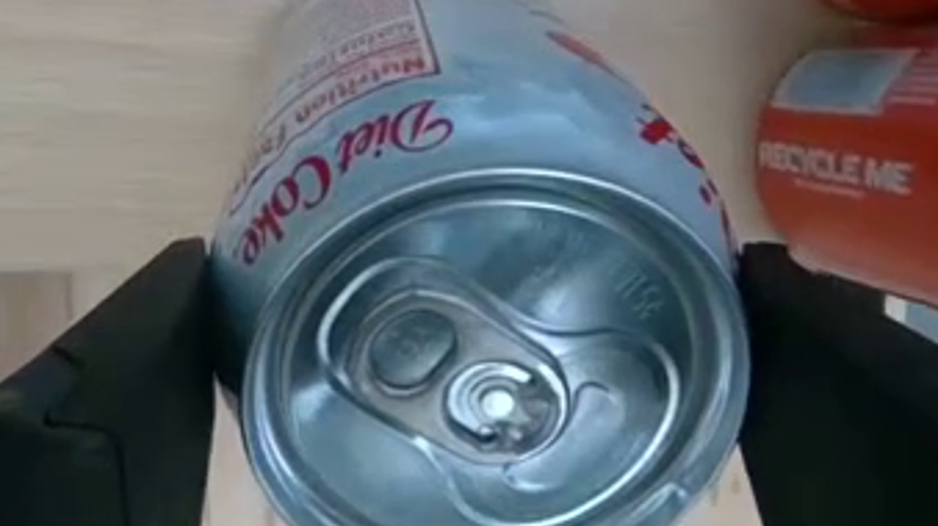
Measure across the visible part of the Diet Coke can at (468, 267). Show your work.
Real size ≈ 5.3 cm
Edge pixels: (219, 295), (727, 239)
Size in the image = sqrt((727 - 219)^2 + (295 - 239)^2) = 511 px
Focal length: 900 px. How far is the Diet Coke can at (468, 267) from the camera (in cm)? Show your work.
Distance from the camera = focal length * real size / size in the image = 900 * 5.3 / 511 = 9.3 cm
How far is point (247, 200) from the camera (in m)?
0.099
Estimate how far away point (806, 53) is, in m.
0.224
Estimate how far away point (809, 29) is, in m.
0.228
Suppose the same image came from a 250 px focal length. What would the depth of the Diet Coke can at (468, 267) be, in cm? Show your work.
Distance from the camera = focal length * real size / size in the image = 250 * 5.3 / 511 = 2.6 cm
